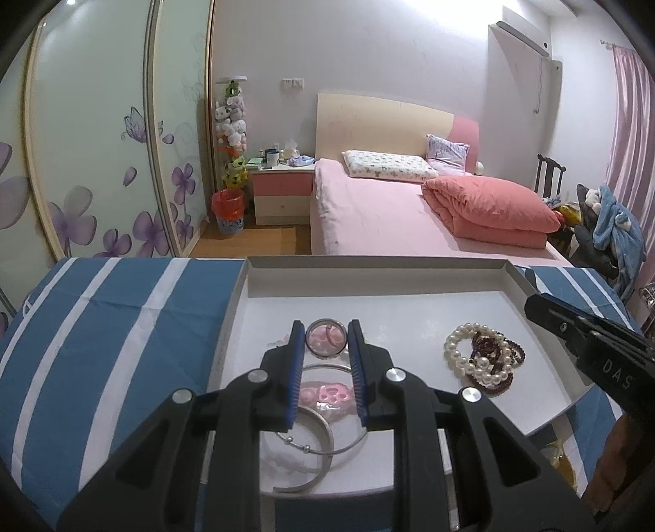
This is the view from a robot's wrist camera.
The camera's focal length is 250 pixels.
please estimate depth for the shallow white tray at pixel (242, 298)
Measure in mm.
about 222 mm
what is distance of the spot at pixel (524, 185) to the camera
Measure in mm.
about 2109 mm
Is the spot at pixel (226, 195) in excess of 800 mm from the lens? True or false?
true
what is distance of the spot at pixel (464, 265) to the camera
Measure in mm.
about 270 mm
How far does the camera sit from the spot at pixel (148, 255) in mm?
about 1091 mm
